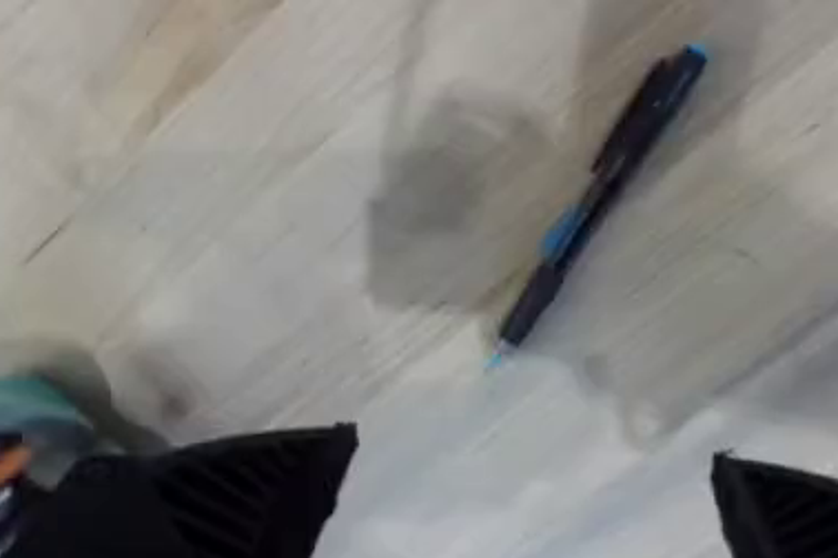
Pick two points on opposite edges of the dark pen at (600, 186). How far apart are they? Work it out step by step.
True size ~ 13.2 cm
Opposite edges: (497, 342), (693, 47)
Size in the image = sqrt((693 - 497)**2 + (342 - 47)**2) = 354 px
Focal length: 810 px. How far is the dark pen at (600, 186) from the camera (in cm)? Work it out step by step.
Distance = focal length * true size / size in the image = 810 * 13.2 / 354 = 30.2 cm
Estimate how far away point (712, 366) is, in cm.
33.9
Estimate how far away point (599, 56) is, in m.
0.294
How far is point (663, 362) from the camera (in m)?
0.338
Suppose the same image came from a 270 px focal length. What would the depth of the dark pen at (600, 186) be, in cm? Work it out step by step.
Distance = focal length * true size / size in the image = 270 * 13.2 / 354 = 10.1 cm
